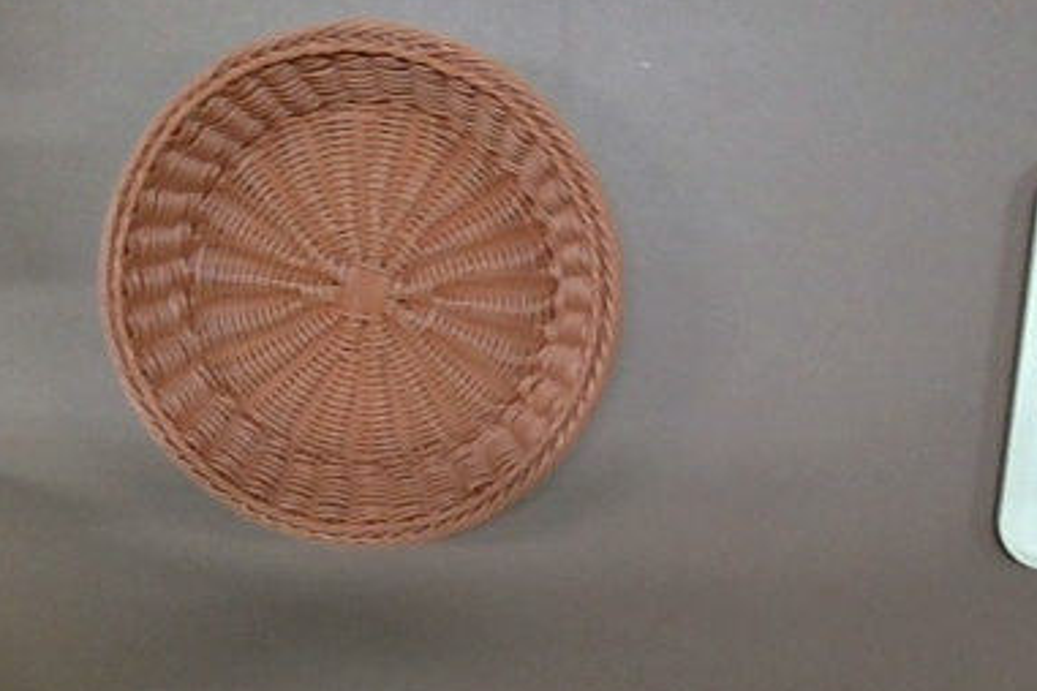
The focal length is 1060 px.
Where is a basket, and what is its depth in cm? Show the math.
Pixel: (366, 284)
Edge pixels: (360, 23), (360, 542)
Size in the image = 542 − 23 = 519 px
Real size ≈ 29.1 cm
Distance = focal length × real size ÷ size in the image = 1060 × 29.1 ÷ 519 = 59.4 cm
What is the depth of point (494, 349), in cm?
64.3
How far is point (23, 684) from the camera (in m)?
0.699
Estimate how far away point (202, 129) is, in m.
0.589
